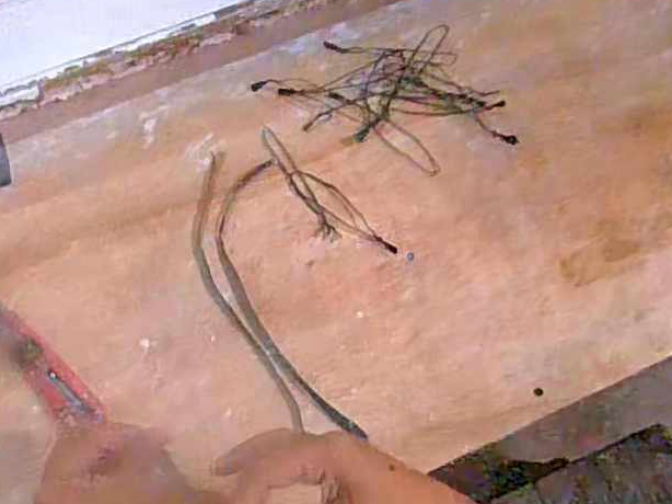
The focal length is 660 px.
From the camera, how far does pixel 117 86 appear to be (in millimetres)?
640

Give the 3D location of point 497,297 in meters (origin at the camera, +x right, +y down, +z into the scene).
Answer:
(0.142, 0.041, 0.605)

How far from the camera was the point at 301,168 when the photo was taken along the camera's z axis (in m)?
0.636

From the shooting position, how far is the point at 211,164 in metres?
0.617

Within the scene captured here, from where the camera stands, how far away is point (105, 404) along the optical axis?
52.3cm

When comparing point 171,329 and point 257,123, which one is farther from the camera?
point 257,123

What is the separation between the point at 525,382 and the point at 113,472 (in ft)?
1.160

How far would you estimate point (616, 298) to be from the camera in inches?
24.19

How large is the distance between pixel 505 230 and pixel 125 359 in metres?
0.365

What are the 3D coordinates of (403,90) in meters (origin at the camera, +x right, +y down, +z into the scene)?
(0.065, -0.161, 0.672)

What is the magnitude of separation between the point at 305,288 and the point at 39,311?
0.234 meters

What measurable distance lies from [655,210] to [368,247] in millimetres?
275

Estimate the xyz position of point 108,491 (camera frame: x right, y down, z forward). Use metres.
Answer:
(-0.135, 0.142, 0.374)

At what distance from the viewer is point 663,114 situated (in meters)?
0.706

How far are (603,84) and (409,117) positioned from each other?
21.4 centimetres

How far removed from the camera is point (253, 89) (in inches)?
25.88

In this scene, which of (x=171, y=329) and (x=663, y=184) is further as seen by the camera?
(x=663, y=184)

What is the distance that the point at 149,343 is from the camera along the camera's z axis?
1.806 feet

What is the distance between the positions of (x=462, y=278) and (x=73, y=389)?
353 mm

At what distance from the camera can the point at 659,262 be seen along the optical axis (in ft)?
2.079
